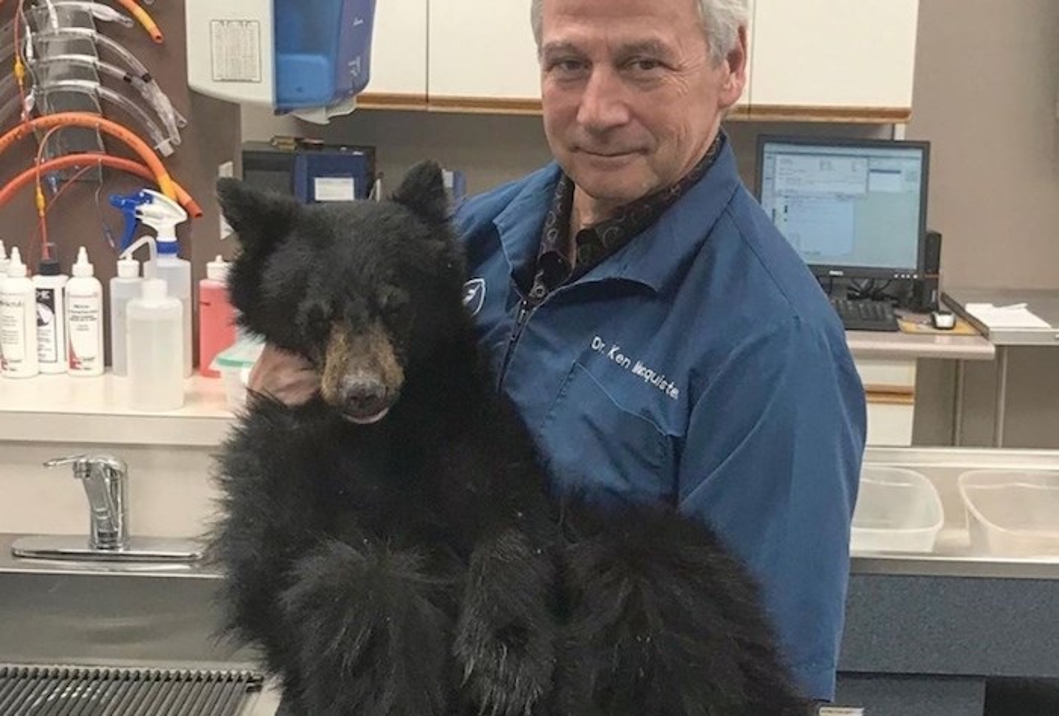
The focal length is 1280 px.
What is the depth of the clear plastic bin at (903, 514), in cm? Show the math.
Endpoints: (854, 513), (944, 512)
Physical size ≈ 15.8 cm
Apparent size = √((944 − 854)² + (513 − 512)²) = 90 px
Depth = focal length × physical size / apparent size = 1280 × 15.8 / 90 = 224.7 cm
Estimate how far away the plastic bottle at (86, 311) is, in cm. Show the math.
Endpoints: (81, 246), (86, 376)
Physical size ≈ 22.3 cm
Apparent size = √((86 − 81)² + (376 − 246)²) = 130 px
Depth = focal length × physical size / apparent size = 1280 × 22.3 / 130 = 219.6 cm
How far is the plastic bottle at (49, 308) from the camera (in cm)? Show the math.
Endpoints: (49, 243), (48, 374)
Physical size ≈ 22.5 cm
Apparent size = √((49 − 48)² + (374 − 243)²) = 131 px
Depth = focal length × physical size / apparent size = 1280 × 22.5 / 131 = 219.8 cm
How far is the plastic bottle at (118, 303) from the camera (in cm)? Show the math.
Endpoints: (131, 257), (112, 372)
Physical size ≈ 19.7 cm
Apparent size = √((131 − 112)² + (372 − 257)²) = 117 px
Depth = focal length × physical size / apparent size = 1280 × 19.7 / 117 = 215.5 cm
